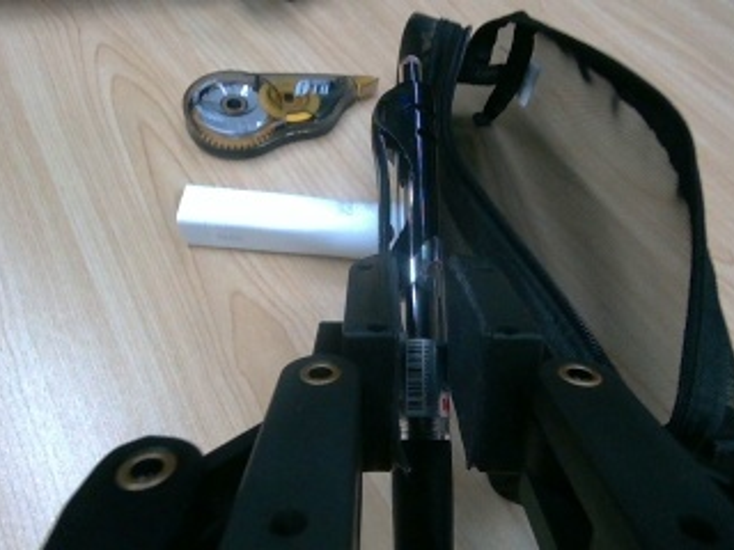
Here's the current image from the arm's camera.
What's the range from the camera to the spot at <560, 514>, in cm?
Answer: 7
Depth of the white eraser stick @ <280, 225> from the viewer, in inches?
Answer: 8
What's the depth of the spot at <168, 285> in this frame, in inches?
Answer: 8
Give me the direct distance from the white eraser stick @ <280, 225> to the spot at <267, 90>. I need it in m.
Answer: 0.09
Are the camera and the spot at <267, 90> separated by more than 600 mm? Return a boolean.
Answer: false
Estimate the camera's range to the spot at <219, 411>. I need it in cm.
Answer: 18
